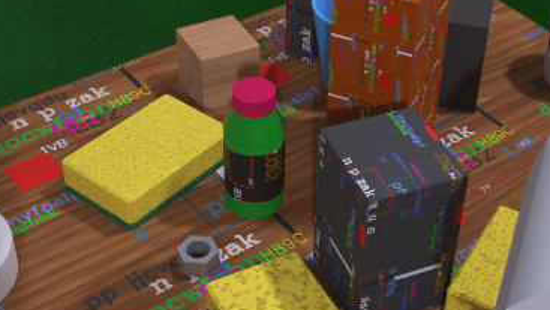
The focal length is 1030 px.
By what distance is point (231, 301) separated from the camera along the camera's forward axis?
65.5 cm

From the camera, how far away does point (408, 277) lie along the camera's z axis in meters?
0.66

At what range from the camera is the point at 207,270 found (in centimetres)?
70.8

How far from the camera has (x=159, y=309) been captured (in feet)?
2.26

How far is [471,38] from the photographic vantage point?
810 mm

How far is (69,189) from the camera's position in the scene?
0.77m
